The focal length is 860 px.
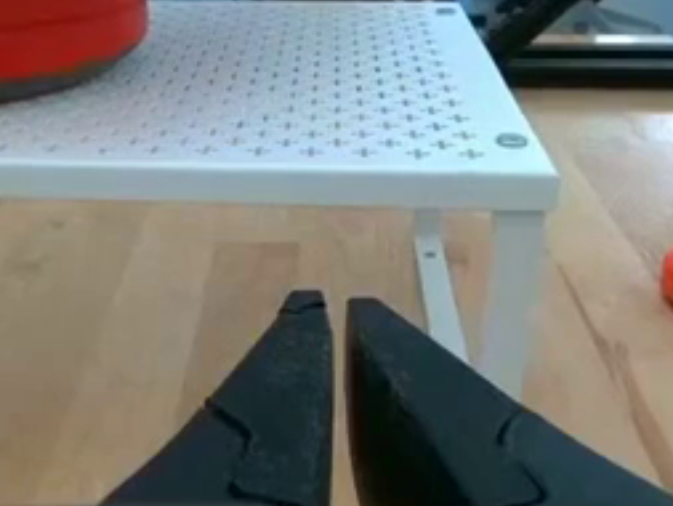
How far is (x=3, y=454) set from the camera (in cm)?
34.1

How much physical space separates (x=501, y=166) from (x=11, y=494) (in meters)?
0.22

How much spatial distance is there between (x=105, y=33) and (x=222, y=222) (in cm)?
22.3

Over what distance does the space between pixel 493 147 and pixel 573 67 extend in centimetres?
52.9

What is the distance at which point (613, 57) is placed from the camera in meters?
0.77

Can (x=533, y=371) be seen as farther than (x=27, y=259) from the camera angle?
No

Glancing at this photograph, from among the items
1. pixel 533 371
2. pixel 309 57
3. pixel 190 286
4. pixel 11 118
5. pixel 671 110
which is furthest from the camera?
pixel 671 110

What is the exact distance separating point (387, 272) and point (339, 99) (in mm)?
180

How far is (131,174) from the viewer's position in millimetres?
252

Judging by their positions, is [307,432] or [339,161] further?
[339,161]

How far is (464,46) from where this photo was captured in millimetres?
366

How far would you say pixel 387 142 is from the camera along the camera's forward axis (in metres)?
0.27

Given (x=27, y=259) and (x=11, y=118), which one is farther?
(x=27, y=259)

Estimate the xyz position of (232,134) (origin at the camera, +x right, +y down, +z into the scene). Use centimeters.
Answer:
(-3.4, -3.9, 27.6)

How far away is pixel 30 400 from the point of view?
369 mm

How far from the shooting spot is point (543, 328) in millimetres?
429

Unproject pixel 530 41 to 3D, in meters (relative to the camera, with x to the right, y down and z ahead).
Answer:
(0.167, -0.185, 0.753)

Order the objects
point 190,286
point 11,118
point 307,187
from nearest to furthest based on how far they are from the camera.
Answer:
point 307,187
point 11,118
point 190,286

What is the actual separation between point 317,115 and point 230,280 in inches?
7.30

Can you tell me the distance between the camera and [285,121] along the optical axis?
28.6 cm

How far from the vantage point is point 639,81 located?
2.489 feet

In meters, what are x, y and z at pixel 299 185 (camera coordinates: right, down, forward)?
(-0.012, -0.020, 0.253)

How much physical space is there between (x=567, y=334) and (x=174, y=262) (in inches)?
8.17
